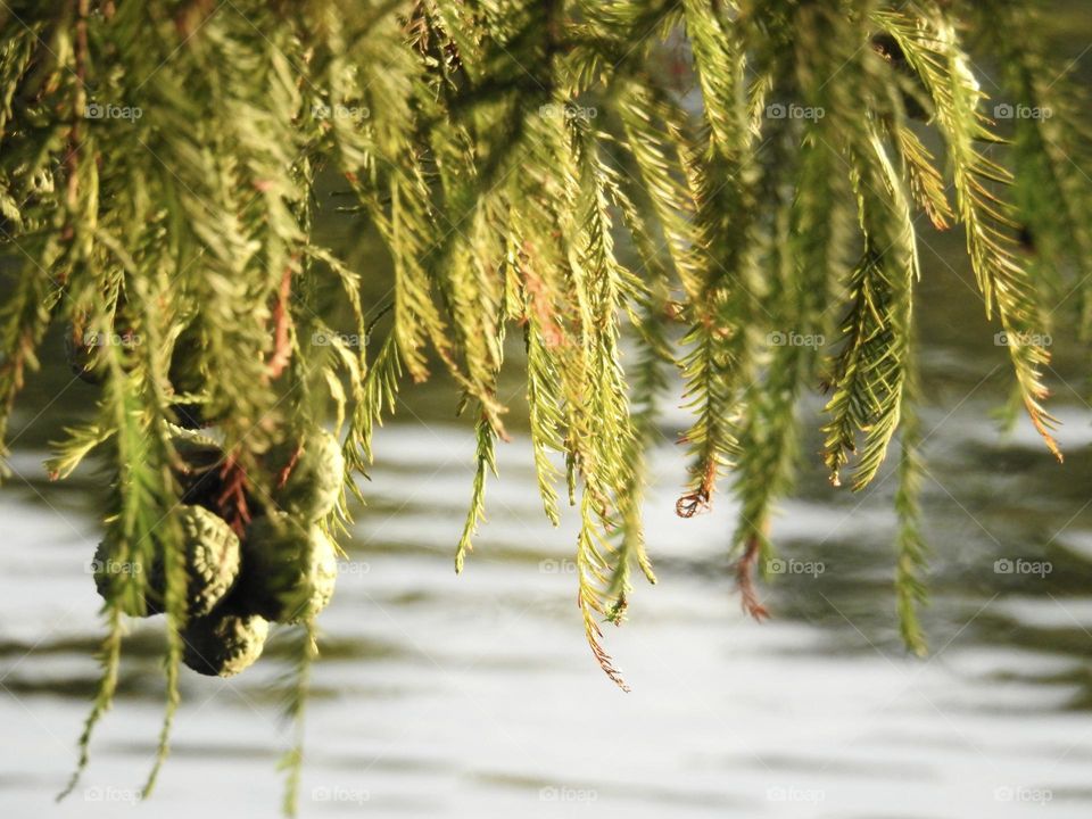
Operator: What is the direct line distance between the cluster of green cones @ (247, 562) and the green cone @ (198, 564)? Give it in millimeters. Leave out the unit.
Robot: 14
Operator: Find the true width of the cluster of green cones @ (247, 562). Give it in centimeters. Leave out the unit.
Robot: 5.0
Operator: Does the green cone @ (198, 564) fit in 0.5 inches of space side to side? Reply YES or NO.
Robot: NO
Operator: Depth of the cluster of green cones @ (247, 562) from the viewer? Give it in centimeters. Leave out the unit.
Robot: 36.2
